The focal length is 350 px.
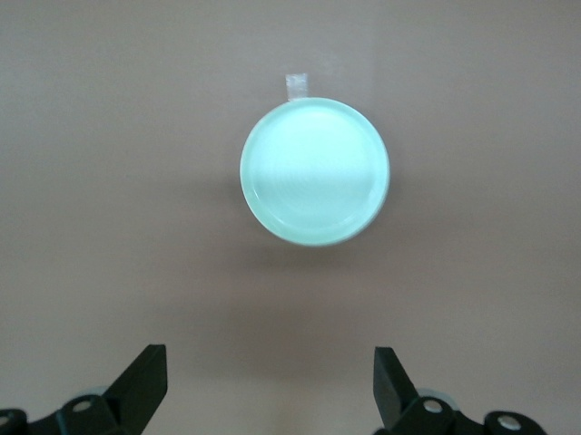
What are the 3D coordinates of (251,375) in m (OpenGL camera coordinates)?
(-0.066, -0.239, -0.543)

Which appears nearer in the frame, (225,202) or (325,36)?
(325,36)

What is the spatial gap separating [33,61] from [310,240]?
1.336 ft

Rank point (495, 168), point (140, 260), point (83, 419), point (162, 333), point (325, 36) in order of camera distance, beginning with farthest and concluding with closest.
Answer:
1. point (162, 333)
2. point (140, 260)
3. point (495, 168)
4. point (325, 36)
5. point (83, 419)

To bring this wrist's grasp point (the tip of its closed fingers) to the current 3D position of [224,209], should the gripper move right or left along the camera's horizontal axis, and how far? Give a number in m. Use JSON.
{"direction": "left", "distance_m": 0.081}

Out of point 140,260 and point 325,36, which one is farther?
point 140,260

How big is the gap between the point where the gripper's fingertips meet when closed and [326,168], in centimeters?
31.5

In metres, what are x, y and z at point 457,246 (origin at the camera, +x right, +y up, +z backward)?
(0.222, -0.033, -0.474)

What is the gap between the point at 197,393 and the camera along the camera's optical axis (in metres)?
0.557

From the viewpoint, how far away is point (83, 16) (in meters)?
0.407

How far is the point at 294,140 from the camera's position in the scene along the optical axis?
43.8cm

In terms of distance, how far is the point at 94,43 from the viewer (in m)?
0.415

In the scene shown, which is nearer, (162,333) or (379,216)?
(379,216)

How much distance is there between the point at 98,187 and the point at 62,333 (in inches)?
9.78

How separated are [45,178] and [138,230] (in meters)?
0.138

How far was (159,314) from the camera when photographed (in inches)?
20.49

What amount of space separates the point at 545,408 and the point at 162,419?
60.7cm

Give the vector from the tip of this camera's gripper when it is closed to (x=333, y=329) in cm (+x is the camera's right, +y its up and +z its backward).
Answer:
(6.9, -9.6, -35.1)

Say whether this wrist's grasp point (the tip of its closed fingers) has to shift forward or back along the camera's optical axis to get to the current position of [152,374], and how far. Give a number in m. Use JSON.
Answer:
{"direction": "back", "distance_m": 0.029}

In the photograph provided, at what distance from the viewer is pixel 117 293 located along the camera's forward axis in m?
0.513

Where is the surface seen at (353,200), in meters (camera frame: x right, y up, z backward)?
(0.078, 0.027, -0.456)

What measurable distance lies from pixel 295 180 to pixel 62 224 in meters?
0.330

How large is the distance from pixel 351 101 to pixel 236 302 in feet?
1.033

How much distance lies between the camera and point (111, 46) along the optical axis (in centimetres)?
41.6

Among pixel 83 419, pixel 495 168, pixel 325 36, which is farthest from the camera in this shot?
pixel 495 168

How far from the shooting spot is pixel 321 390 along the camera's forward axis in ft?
1.785

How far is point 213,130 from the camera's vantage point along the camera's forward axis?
0.441 metres
